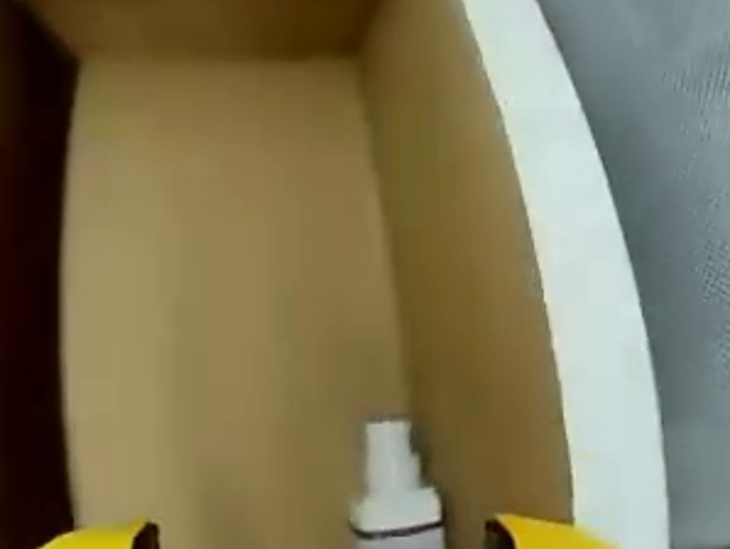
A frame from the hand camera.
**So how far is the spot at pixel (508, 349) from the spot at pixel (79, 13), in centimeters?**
18.9

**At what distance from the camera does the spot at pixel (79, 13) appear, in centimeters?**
15.7

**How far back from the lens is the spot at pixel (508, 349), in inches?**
4.9

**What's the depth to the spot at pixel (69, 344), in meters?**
0.158

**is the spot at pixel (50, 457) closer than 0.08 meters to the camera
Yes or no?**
no

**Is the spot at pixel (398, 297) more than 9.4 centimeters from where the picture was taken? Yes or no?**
yes

